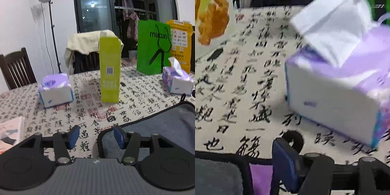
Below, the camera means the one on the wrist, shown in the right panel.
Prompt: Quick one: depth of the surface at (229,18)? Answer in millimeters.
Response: 414

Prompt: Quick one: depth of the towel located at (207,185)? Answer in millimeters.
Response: 187

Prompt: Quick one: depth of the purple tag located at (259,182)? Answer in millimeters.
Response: 198

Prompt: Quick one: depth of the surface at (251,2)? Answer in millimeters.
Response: 1226

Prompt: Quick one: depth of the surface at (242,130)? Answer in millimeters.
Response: 251

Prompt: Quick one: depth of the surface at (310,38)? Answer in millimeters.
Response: 221

